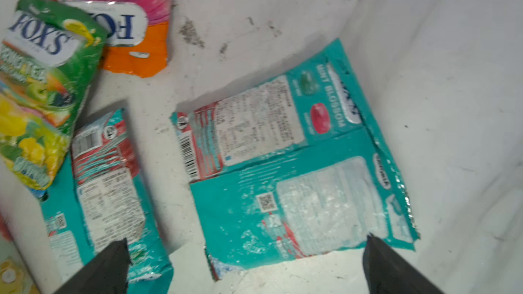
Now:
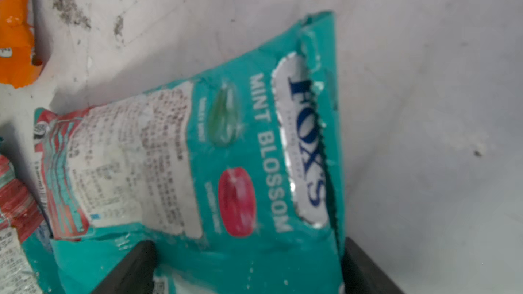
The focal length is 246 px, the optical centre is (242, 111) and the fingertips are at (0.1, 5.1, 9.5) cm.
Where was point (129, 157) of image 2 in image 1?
[256, 115]
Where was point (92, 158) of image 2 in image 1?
[234, 120]
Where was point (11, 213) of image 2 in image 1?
[126, 158]
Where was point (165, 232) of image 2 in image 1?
[278, 149]
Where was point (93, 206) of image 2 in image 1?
[228, 150]
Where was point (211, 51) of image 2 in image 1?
[280, 68]
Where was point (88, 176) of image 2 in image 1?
[229, 131]
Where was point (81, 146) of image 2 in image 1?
[225, 116]
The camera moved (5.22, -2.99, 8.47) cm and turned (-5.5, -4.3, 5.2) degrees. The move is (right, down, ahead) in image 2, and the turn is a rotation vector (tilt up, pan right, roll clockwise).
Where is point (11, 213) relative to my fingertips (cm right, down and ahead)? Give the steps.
Match in image 1: (126, 158)
Lens distortion: small
Corrected for the turn = (126, 158) rotated by (5.5, 4.3, -5.2) degrees = (153, 142)
Disparity in x = 153 − 11 = 142 px
Pixels from centre = 153 − 242 = -89 px
Depth = (focal length × move right − pixels from centre × move ahead) / disparity = (246 × 5.22 − (-89) × 8.47) / 142 = (1284.12 − (-753.83)) / 142 = 2037.95 / 142 = 14.4 cm
Right of the camera ≈ -13.6 cm
Down from the camera ≈ 5.5 cm
From the fingertips = (right, down, depth) − fingertips = (-13.6, 5.5, 14.4) − (0.1, 5.1, 9.5) = (-13.7, 0.4, 4.9) cm
Would the fingertips close on that exact spot? no
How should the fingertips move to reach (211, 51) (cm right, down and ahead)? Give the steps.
Match in image 1: (280, 68)
Lens distortion: small
Corrected for the turn = (280, 68) rotated by (5.5, 4.3, -5.2) degrees = (295, 38)
Disparity in x = 295 − 211 = 84 px
Pixels from centre = 295 − 242 = 53 px
Depth = (focal length × move right − pixels from centre × move ahead) / disparity = (246 × 5.22 − 53 × 8.47) / 84 = (1284.12 − 448.91) / 84 = 835.21 / 84 = 9.9 cm
Right of the camera ≈ -1.2 cm
Down from the camera ≈ -2.2 cm
From the fingertips = (right, down, depth) − fingertips = (-1.2, -2.2, 9.9) − (0.1, 5.1, 9.5) = (-1.3, -7.3, 0.4) cm
Would the fingertips close on that exact spot? no
